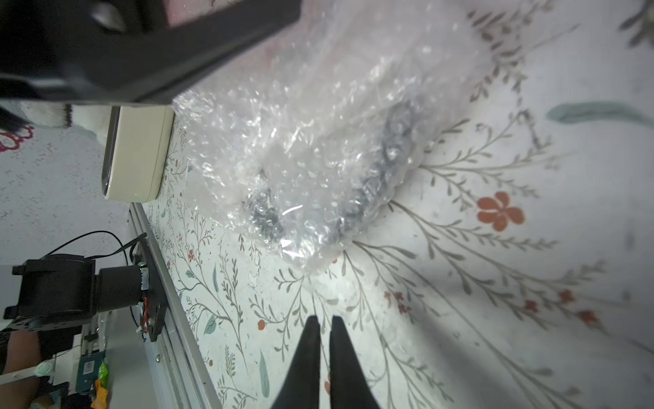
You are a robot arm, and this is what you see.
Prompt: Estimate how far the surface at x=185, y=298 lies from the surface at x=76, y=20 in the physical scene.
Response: 30.6 cm

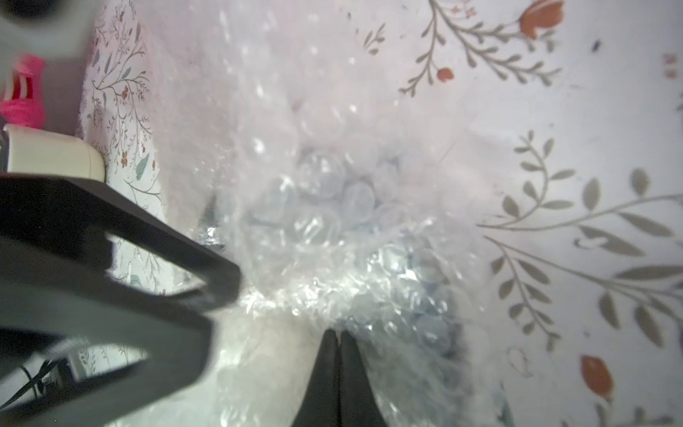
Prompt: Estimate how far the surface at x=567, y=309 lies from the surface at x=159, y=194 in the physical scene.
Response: 27.4 cm

